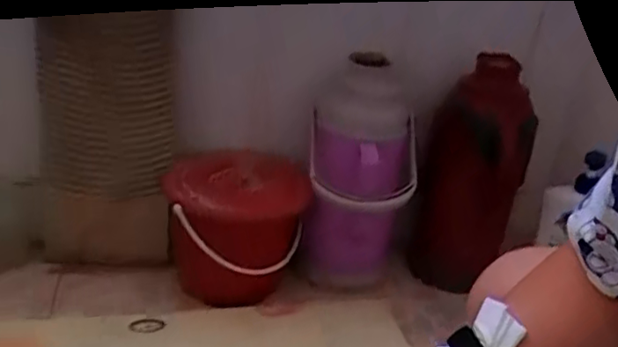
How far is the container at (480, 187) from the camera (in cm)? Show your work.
Opposite edges: (502, 52), (446, 291)
Physical span ≈ 38.8 cm
Span in the image = √((502 - 446)² + (291 - 52)²) = 245 px
Focal length ≈ 620 px
Depth = focal length × physical span / span in the image = 620 × 38.8 / 245 = 98.2 cm
